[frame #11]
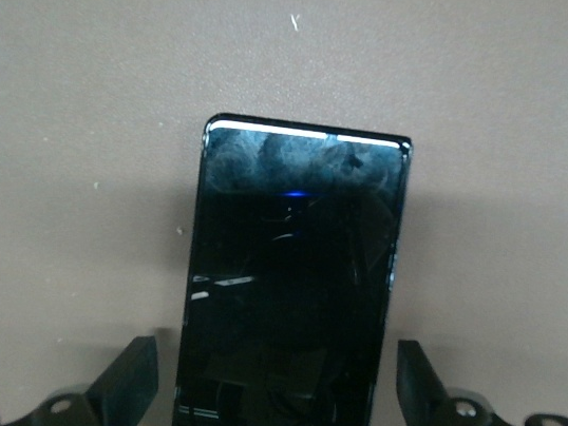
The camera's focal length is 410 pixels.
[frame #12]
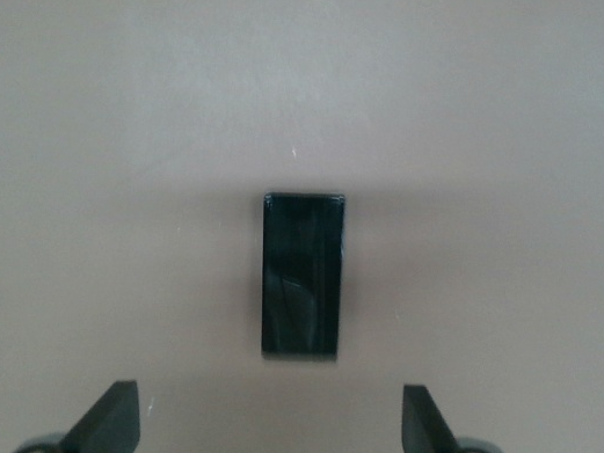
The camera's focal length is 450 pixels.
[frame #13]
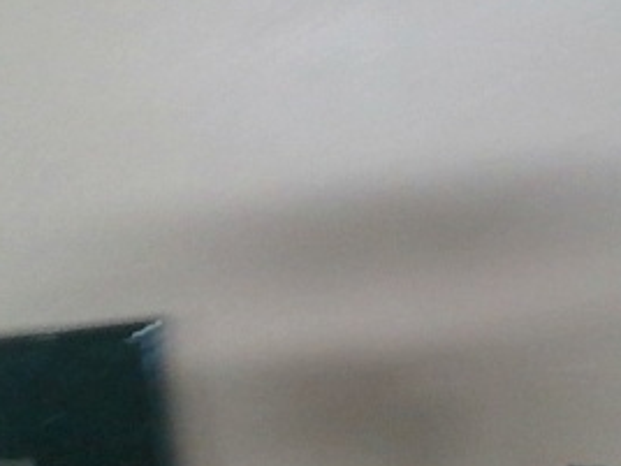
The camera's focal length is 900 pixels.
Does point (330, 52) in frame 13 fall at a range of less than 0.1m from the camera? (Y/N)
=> N
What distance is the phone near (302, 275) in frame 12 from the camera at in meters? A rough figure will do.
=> 0.40m
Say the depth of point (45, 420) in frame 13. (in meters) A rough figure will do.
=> 0.33m
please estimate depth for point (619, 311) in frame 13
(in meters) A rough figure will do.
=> 0.31m
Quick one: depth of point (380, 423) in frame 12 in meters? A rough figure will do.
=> 0.44m
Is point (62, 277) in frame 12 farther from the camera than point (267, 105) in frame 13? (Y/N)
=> Y
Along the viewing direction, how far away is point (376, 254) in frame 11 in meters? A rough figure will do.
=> 0.14m
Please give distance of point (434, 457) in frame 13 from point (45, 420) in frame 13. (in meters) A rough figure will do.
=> 0.14m
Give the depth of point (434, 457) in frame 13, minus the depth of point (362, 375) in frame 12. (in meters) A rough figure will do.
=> -0.11m
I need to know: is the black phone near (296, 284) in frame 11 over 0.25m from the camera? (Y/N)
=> N
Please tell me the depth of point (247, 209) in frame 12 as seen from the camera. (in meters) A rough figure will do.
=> 0.40m
